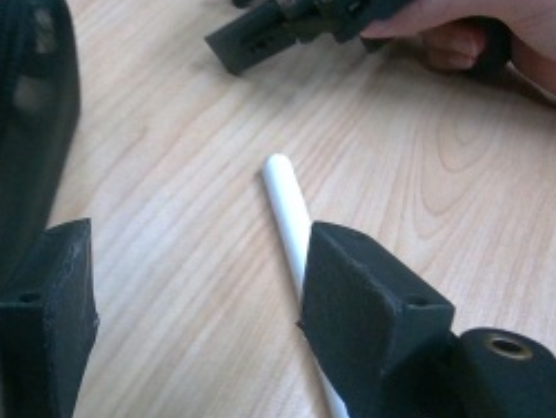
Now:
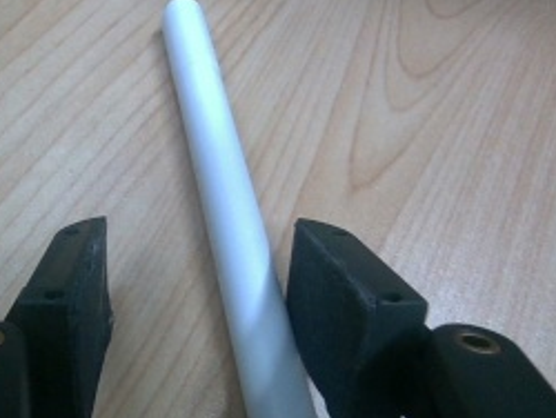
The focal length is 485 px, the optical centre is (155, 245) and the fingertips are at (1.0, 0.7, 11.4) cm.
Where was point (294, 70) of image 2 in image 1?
[352, 204]
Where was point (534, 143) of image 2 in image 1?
[517, 265]
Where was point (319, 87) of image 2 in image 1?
[369, 218]
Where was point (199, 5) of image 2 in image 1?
[288, 158]
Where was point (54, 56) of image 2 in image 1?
[188, 187]
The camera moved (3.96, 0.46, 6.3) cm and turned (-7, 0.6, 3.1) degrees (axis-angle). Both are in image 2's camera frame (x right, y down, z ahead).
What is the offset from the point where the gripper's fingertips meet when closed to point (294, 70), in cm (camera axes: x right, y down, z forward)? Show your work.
Match in image 1: (352, 204)
Lens distortion: small
Corrected for the turn = (352, 204) rotated by (7, -0.6, -3.1) degrees = (346, 133)
Parallax in y = 133 - 70 = 63 px
Pixels from centre = 133 - 245 = -112 px
Depth = (focal length * move down - pixels from centre * move ahead) / parallax = (485 * 0.46 - (-112) * 6.3) / 63 = (223.1 - (-705.6)) / 63 = 928.7 / 63 = 14.7 cm
Right of the camera = (x - centre x) * depth / focal length = (294 - 155) * 14.7 / 485 = 4.2 cm
Down from the camera = (y - centre y) * depth / focal length = (70 - 245) * 14.7 / 485 = -5.3 cm
Offset = (right, down, depth) - fingertips = (4.2, -5.3, 14.7) - (1.0, 0.7, 11.4) = (3.2, -6.0, 3.3) cm
Between the fingers? no
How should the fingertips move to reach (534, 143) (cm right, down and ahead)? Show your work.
Match in image 1: (517, 265)
Lens distortion: small
Corrected for the turn = (517, 265) rotated by (7, -0.6, -3.1) degrees = (510, 186)
Parallax in y = 186 - 143 = 43 px
Pixels from centre = 186 - 245 = -59 px
Depth = (focal length * move down - pixels from centre * move ahead) / parallax = (485 * 0.46 - (-59) * 6.3) / 43 = (223.1 - (-371.7)) / 43 = 594.8 / 43 = 13.8 cm
Right of the camera = (x - centre x) * depth / focal length = (534 - 155) * 13.8 / 485 = 10.8 cm
Down from the camera = (y - centre y) * depth / focal length = (143 - 245) * 13.8 / 485 = -2.9 cm
Offset = (right, down, depth) - fingertips = (10.8, -2.9, 13.8) - (1.0, 0.7, 11.4) = (9.8, -3.6, 2.4) cm
Between the fingers? no
